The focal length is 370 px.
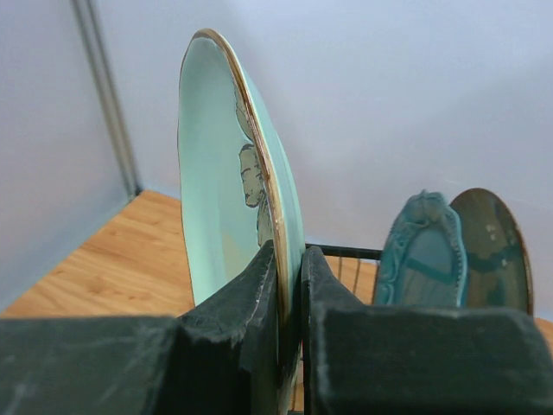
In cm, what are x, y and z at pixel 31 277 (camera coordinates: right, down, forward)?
(-47.7, 13.6, 76.4)

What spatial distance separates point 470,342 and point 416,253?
389mm

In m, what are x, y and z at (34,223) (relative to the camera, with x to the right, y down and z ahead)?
(-0.457, 0.030, 0.742)

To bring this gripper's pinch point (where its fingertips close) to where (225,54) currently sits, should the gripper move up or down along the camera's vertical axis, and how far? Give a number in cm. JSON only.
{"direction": "up", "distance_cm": 7.9}

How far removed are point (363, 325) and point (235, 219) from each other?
19.2cm

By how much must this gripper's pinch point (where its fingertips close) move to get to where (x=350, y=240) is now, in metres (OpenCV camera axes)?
(0.150, 0.053, 0.624)

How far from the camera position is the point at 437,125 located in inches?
21.97

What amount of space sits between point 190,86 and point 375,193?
0.520 meters

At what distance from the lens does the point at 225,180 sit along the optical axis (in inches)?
8.87

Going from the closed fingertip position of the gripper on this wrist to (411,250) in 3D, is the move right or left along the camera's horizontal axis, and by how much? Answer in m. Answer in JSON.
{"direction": "right", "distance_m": 0.145}

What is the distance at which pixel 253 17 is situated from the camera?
0.584 meters

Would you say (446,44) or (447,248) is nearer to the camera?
(447,248)

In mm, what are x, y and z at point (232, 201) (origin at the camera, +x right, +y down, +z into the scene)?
(-26, -3, 222)

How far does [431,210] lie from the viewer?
34.2 cm

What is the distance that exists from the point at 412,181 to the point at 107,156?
0.654 m

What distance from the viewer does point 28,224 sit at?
730 millimetres

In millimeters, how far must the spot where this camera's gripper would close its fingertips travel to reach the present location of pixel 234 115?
84

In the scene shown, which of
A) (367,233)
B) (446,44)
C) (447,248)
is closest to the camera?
(447,248)

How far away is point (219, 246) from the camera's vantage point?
0.246m

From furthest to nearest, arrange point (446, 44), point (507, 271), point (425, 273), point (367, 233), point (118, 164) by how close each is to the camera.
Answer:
point (118, 164), point (367, 233), point (446, 44), point (425, 273), point (507, 271)

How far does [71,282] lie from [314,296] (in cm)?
75.1

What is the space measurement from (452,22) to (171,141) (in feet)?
1.917

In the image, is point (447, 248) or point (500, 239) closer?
point (500, 239)

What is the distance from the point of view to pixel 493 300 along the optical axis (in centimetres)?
28.9

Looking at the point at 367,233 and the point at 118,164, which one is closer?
the point at 367,233

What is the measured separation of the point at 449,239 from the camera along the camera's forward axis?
0.304 meters

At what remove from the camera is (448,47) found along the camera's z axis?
49.1cm
